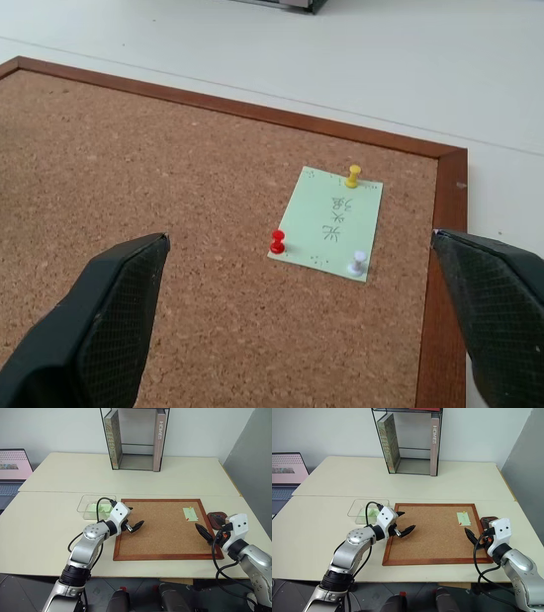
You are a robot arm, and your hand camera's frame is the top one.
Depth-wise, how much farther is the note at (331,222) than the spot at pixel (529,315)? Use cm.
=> About 14.9 centimeters.
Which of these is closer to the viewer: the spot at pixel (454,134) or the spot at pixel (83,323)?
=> The spot at pixel (83,323).
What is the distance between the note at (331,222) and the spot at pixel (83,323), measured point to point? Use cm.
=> About 16.9 centimeters.
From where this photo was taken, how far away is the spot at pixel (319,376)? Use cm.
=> About 15.5 centimeters.
